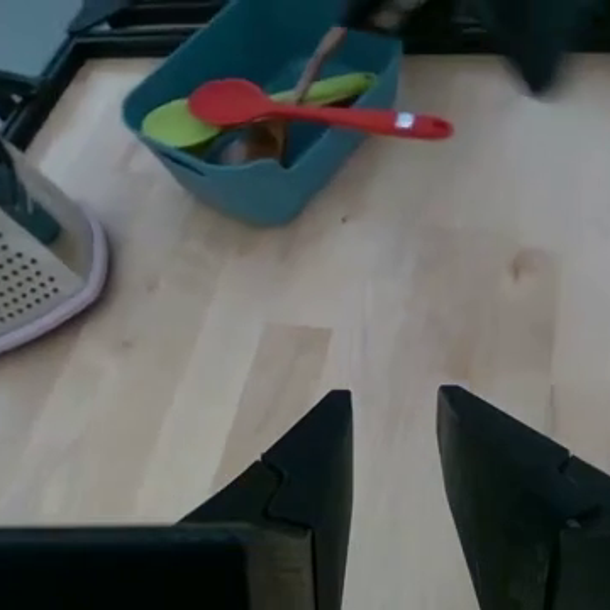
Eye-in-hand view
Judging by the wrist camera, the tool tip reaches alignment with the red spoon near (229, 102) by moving up.
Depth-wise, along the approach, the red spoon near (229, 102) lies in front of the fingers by 35.0 centimetres.
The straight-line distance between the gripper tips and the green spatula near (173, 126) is 36.5 centimetres.
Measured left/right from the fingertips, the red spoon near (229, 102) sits 9.5 centimetres to the left.
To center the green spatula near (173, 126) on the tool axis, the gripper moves 13.5 centimetres to the left and 4.5 centimetres up.
